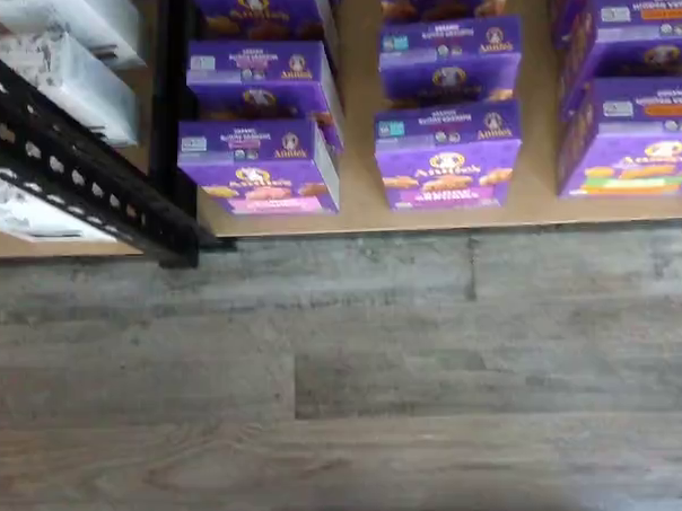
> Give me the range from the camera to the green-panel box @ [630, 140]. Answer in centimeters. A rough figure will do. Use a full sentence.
The depth of the green-panel box @ [630, 140] is 64 cm.
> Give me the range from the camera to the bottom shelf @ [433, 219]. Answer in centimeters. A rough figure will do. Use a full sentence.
The depth of the bottom shelf @ [433, 219] is 84 cm.
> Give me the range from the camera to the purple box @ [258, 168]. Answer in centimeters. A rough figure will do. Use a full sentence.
The depth of the purple box @ [258, 168] is 68 cm.
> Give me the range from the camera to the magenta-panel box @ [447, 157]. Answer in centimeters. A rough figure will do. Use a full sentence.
The depth of the magenta-panel box @ [447, 157] is 67 cm.
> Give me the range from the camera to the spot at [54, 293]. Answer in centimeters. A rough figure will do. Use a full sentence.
The depth of the spot at [54, 293] is 97 cm.
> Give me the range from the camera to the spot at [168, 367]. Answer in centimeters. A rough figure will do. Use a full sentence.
The depth of the spot at [168, 367] is 92 cm.
